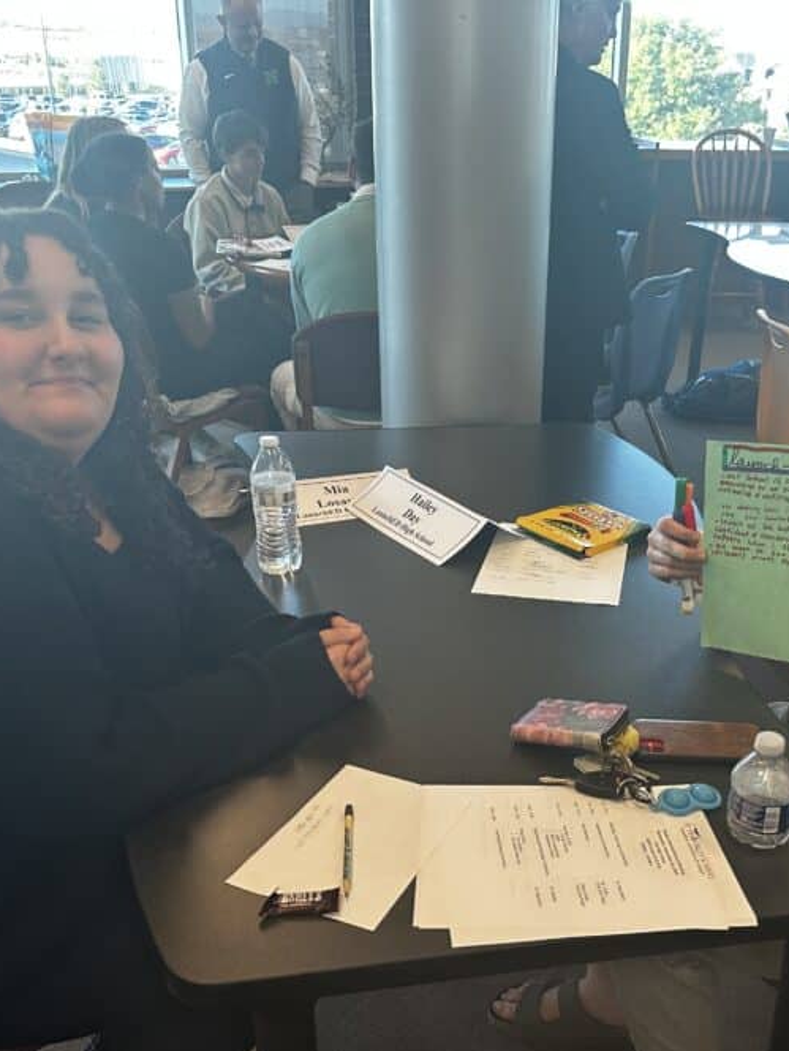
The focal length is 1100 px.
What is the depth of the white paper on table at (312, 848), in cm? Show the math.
Endpoints: (227, 884), (418, 784)
Physical size: about 19.7 cm
Size in the image = sqrt((418 - 227)^2 + (884 - 784)^2) = 216 px
Distance = focal length * physical size / size in the image = 1100 * 19.7 / 216 = 100.3 cm
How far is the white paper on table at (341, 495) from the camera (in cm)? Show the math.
Endpoints: (296, 484), (380, 476)
Physical size: about 14.5 cm
Size in the image = sqrt((380 - 296)^2 + (484 - 476)^2) = 84 px
Distance = focal length * physical size / size in the image = 1100 * 14.5 / 84 = 189.9 cm
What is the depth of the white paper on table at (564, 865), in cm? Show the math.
Endpoints: (413, 897), (746, 897)
Physical size: about 29.6 cm
Size in the image = 746 - 413 = 333 px
Distance = focal length * physical size / size in the image = 1100 * 29.6 / 333 = 97.8 cm
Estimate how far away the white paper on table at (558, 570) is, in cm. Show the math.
Endpoints: (481, 563), (624, 577)
Physical size: about 20.9 cm
Size in the image = sqrt((624 - 481)^2 + (577 - 563)^2) = 144 px
Distance = focal length * physical size / size in the image = 1100 * 20.9 / 144 = 159.7 cm
